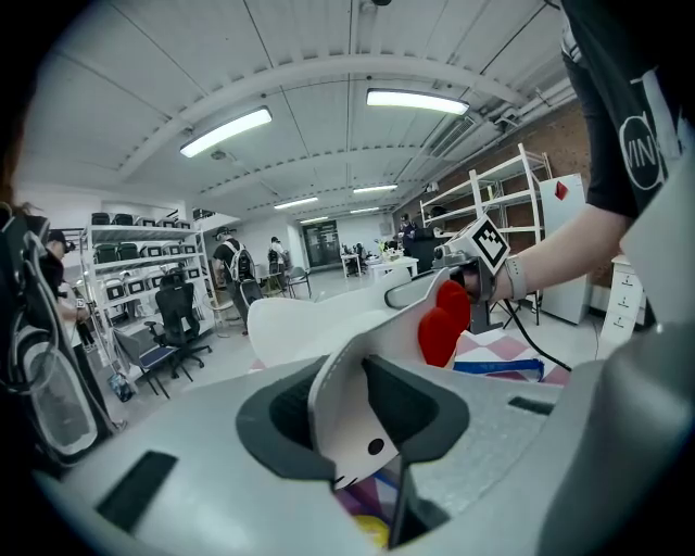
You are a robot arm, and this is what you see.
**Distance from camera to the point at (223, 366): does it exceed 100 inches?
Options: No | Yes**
No

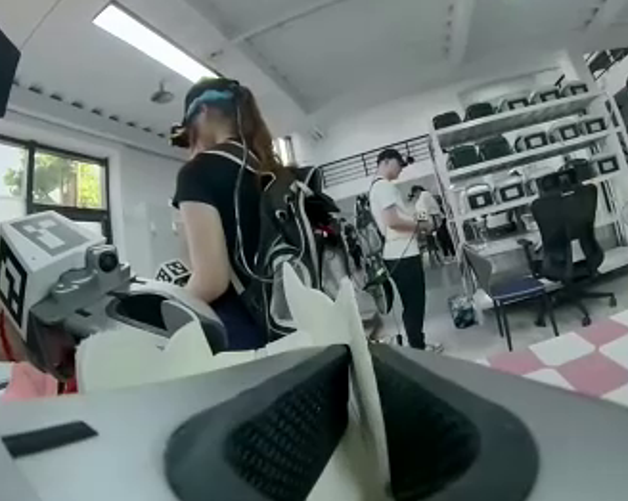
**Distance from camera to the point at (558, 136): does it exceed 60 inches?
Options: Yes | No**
Yes

